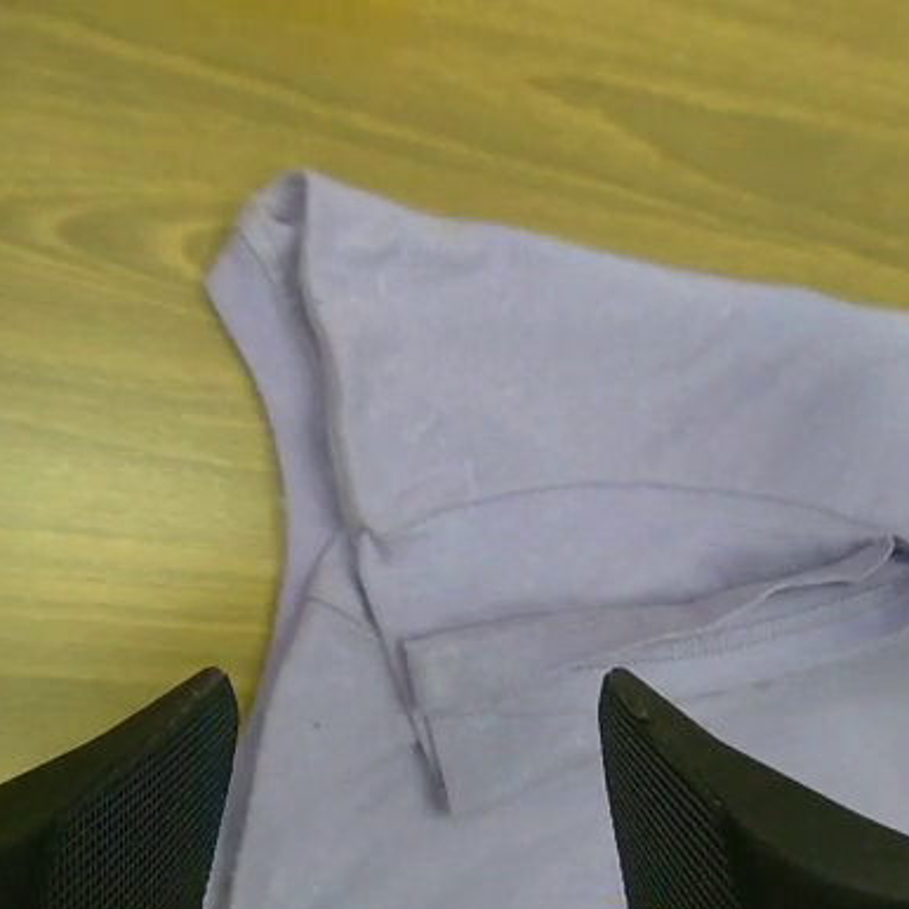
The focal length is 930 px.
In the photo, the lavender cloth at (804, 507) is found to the right of the gripper.
